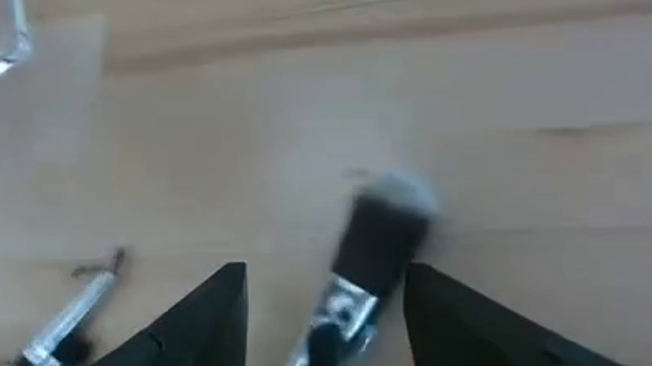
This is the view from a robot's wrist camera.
Question: What side-to-side motion aligns the claw with the dark-handled brush at (359,261)?
Answer: Right by 0.009 m

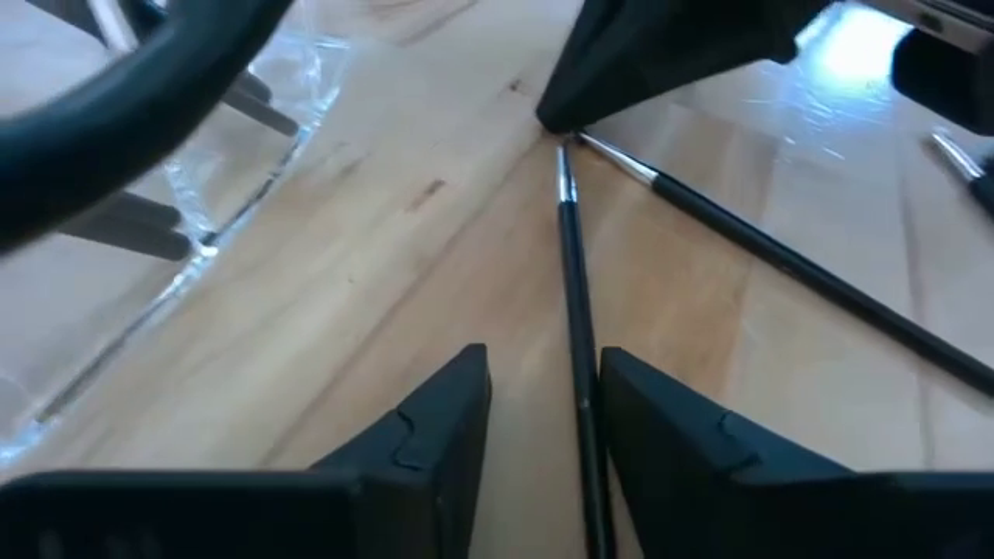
Question: What side-to-side motion aligns the claw with the thin dark brush at (573,295)?
Answer: Right by 0.009 m

